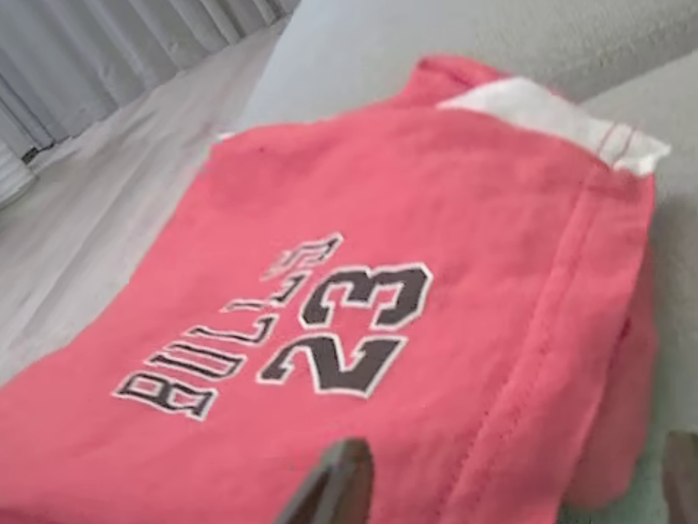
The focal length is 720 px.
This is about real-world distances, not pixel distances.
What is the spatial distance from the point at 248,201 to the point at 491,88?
77 mm

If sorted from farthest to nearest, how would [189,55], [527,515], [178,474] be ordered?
[189,55], [178,474], [527,515]

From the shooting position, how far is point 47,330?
1.756 m

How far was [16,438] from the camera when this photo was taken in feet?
0.496

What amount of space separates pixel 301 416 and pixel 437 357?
0.089 feet

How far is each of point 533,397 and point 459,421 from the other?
0.013 m

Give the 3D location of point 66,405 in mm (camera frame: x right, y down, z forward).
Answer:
(-57, 30, 159)

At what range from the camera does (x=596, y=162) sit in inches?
6.68

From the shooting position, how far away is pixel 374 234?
0.171 metres

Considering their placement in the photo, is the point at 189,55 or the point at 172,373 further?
the point at 189,55

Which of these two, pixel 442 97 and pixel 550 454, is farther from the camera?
pixel 442 97

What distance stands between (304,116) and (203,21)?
3.250 meters

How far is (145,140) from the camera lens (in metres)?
2.870

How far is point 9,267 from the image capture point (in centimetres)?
243.2

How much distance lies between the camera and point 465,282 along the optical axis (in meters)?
0.144

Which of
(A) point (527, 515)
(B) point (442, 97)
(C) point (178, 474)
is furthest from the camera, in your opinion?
(B) point (442, 97)

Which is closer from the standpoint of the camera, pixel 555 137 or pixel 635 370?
pixel 635 370

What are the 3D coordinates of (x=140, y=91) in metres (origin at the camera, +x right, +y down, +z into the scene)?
(-0.931, -0.758, 3.811)

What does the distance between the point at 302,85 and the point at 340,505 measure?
22.44 inches

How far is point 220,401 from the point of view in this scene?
0.483 ft

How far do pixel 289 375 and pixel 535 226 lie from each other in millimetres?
59

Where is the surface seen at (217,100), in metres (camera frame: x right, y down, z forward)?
(-0.431, -0.540, 2.794)

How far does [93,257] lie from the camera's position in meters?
2.037
